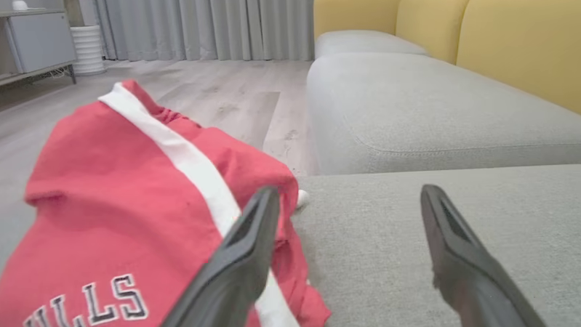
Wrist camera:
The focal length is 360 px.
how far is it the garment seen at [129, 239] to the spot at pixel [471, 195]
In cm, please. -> ~30.3 cm
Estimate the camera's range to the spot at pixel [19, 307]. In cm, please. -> ~16.7 cm
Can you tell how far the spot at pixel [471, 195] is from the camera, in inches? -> ~13.3 in
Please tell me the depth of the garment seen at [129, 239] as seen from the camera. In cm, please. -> ~18.7 cm
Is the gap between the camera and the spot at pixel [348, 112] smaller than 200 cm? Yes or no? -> yes
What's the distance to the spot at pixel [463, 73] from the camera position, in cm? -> ~104.2 cm
